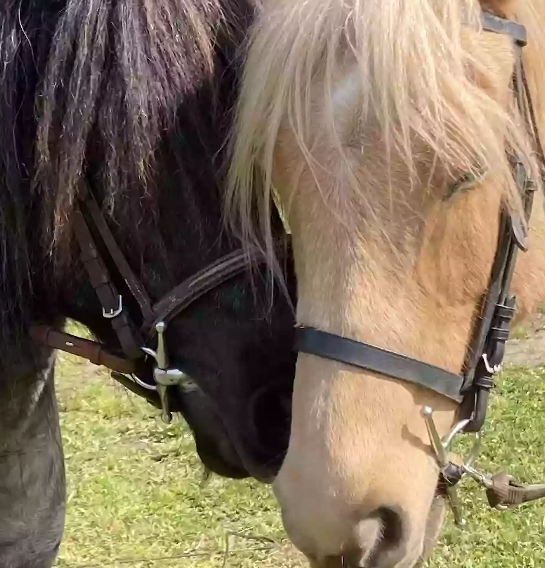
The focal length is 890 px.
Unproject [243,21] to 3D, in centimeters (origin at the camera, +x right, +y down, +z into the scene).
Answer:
(-4, -40, 135)

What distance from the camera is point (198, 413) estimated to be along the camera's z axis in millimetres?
1364

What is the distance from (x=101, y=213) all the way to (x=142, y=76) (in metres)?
0.20

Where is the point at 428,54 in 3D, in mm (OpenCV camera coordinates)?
(201, -295, 1140)

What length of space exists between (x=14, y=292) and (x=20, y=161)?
7.7 inches

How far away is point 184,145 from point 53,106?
0.19m

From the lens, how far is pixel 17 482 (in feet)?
5.19

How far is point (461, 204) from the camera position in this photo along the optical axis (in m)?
1.19

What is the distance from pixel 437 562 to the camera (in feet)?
9.86

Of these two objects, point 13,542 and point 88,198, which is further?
point 13,542

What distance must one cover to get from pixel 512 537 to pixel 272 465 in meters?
1.99

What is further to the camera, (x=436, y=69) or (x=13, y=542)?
(x=13, y=542)

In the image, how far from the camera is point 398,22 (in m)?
1.15

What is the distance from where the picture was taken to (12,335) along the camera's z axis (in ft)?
4.38

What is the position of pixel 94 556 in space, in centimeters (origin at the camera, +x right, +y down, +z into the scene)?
(-60, 92, 308)

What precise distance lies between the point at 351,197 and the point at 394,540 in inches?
18.0

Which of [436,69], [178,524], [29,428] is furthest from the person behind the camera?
[178,524]

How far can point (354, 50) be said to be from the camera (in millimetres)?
1164

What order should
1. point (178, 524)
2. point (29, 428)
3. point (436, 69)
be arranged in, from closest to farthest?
point (436, 69), point (29, 428), point (178, 524)

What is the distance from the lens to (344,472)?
45.3 inches

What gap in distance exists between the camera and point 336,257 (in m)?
1.17

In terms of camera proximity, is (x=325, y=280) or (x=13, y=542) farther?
(x=13, y=542)

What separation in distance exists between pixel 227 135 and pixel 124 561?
2.15 meters
